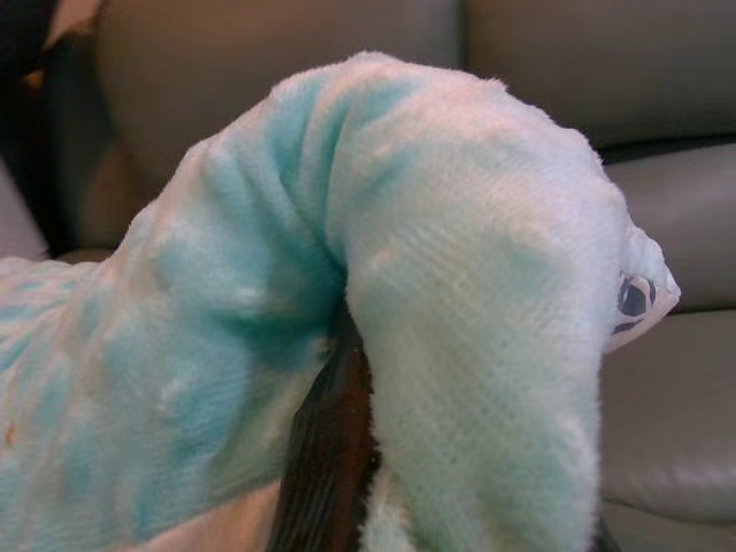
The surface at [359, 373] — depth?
around 2.5 inches
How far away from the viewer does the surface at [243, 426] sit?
around 3.2 inches
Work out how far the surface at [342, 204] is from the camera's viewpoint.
around 2.9 inches
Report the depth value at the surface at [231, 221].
around 3.3 inches
